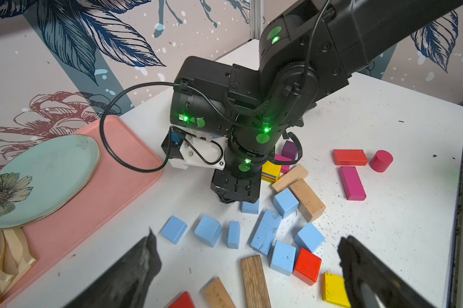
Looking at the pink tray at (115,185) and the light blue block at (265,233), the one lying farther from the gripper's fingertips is the pink tray.
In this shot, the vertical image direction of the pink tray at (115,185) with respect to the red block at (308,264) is up.
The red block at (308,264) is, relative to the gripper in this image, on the right.
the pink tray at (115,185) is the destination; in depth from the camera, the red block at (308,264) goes farther
